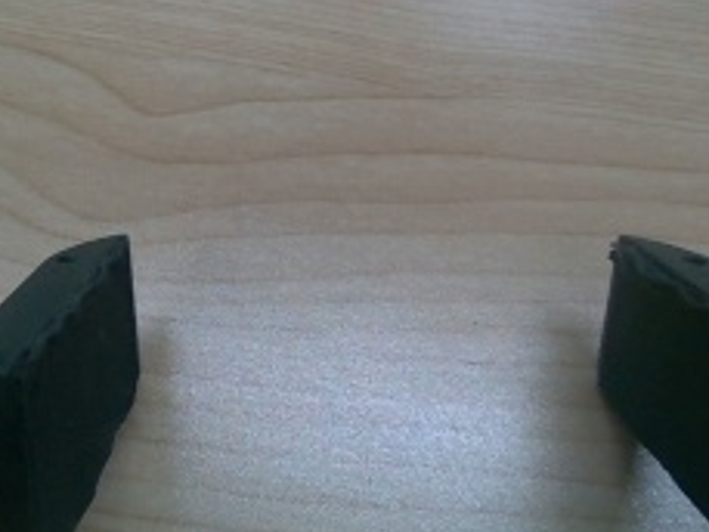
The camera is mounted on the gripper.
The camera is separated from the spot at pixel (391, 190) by 124 mm.
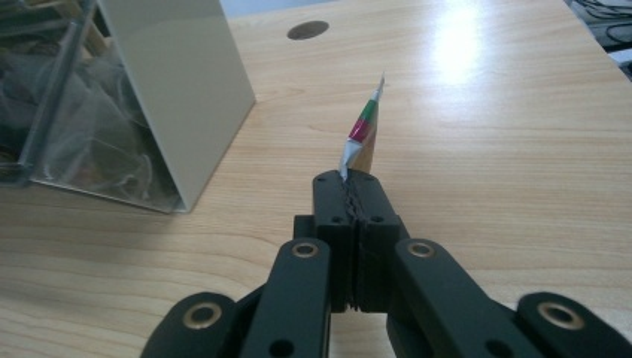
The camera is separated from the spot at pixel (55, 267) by 197 mm.
